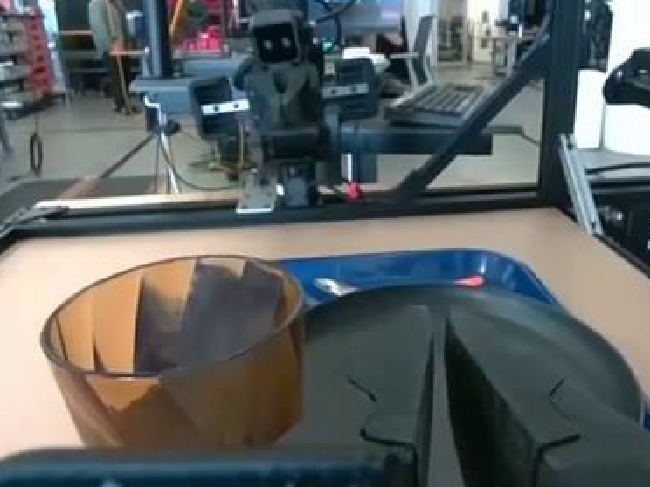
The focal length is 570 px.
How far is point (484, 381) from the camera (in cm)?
7.5
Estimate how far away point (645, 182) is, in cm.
88.5
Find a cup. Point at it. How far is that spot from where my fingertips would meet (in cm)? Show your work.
Where the fingertips would meet: pixel (439, 330), depth ≈ 11.0 cm
Cup: pixel (159, 400), depth ≈ 18.5 cm
Ahead = object depth − fingertip depth = 18.5 − 11.0 = 7.5 cm
Right of the fingertips ≈ -8.5 cm
Down from the fingertips ≈ 3.6 cm
Straight-line distance = √(ahead² + right² + down²) = √(7.5² + (-8.5)² + 3.6²) = 11.9 cm
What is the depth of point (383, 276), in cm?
59.6
